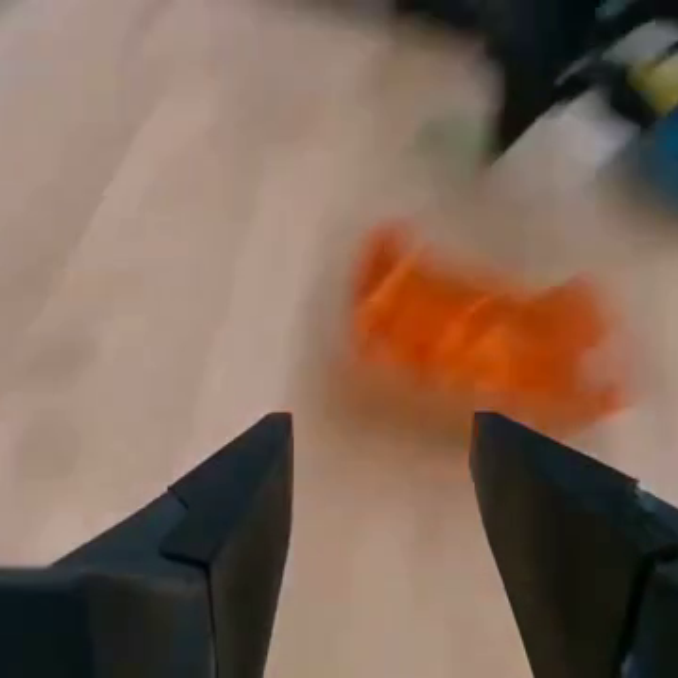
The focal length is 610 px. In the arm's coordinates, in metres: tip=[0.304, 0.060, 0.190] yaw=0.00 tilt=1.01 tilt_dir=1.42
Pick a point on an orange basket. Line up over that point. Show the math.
Orange basket: pixel (488, 341)
Spot straight below the gripper: (250, 655)
Offset right in the picture: about 0.118 m
Offset up in the picture: about 0.157 m
Picture right, in the arm's axes = (cos(yaw), sin(yaw)) = (cos(0.00), sin(0.00)) = (1.000, 0.000)
Picture up, in the arm's axes = (-sin(yaw), cos(yaw)) = (0.000, 1.000)
Move = offset right * picture right + offset up * picture up = 0.118 * (1.000, 0.000) + 0.157 * (0.000, 1.000) = (0.118, 0.157) m
Goal = tip + move = (0.304, 0.060) + (0.118, 0.157) = (0.422, 0.217) m
Distance to move = sqrt(0.118^2 + 0.157^2) = 0.196 m
Lined up already (within 0.02 m)? 0.196 >= 0.02, so no
